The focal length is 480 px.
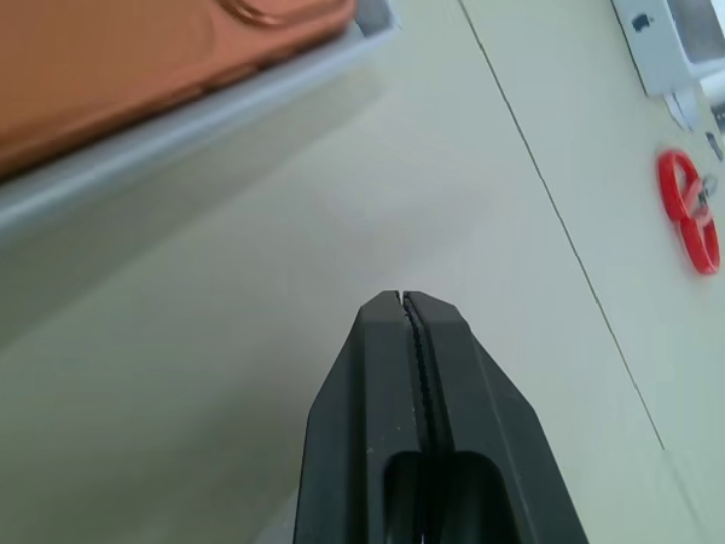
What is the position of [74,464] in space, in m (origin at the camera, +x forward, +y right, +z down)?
(0.083, -0.051, 0.034)

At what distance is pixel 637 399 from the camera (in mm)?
239

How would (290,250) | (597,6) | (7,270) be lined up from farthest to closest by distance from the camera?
(597,6) → (290,250) → (7,270)

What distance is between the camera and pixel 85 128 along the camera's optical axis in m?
0.078

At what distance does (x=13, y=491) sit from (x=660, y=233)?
0.362 meters

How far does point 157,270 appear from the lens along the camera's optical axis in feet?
0.324

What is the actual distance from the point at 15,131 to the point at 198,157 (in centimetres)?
4.1

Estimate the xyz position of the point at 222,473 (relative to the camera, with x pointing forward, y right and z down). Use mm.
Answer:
(95, -28, 41)

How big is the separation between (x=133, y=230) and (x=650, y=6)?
1.313 ft

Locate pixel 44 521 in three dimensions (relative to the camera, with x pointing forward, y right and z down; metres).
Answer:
(0.079, -0.054, 0.042)

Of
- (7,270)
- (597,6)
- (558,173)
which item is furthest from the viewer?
(597,6)

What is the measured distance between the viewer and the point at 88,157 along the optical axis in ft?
0.270

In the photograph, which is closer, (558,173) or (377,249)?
(377,249)

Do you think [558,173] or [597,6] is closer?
[558,173]

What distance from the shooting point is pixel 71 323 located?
0.087 m

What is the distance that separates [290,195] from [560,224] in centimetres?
15.4

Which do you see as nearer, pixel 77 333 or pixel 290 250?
pixel 77 333

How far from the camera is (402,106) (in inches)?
6.65

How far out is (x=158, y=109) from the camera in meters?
0.090

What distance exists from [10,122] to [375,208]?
9.5 cm

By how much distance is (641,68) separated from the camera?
1.198 feet

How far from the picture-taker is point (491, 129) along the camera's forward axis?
0.207 m
